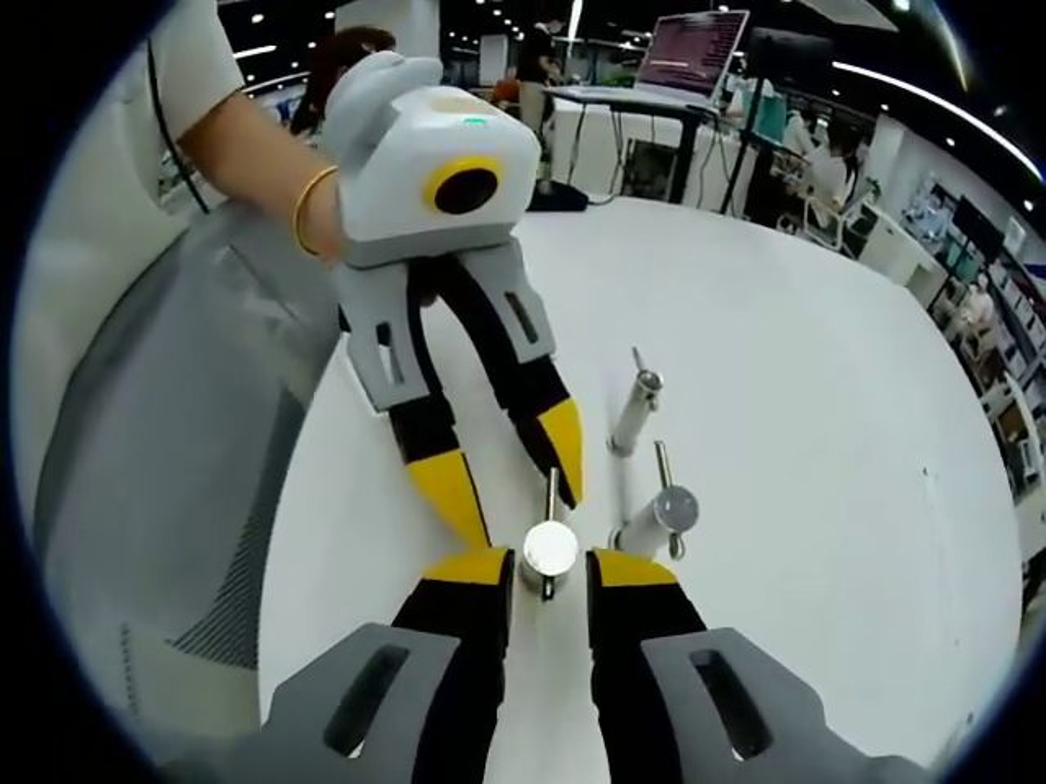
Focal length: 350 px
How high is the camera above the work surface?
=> 183 millimetres
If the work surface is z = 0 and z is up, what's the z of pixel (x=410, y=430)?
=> 78 millimetres
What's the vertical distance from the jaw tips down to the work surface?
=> 45 millimetres
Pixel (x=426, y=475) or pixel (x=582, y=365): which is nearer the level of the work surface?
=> pixel (x=582, y=365)
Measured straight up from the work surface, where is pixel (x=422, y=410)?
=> 80 millimetres
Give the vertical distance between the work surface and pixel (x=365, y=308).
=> 105 millimetres
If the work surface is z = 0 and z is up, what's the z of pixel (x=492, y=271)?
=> 97 millimetres
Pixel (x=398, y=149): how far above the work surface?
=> 164 millimetres
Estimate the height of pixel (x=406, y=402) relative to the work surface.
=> 83 millimetres
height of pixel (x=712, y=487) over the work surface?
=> 0 millimetres
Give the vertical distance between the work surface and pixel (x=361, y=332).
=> 101 millimetres
